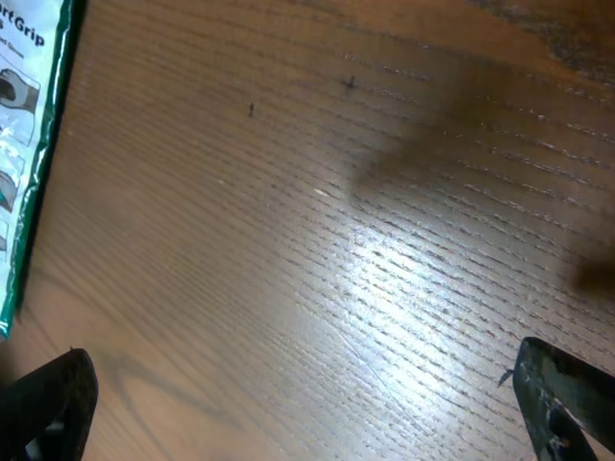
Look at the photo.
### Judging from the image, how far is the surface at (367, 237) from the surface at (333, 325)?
0.038 m

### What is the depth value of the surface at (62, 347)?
0.277 m

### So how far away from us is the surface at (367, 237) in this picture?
0.135 m

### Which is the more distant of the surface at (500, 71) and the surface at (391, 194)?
the surface at (391, 194)

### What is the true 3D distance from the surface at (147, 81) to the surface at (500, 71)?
0.130 m

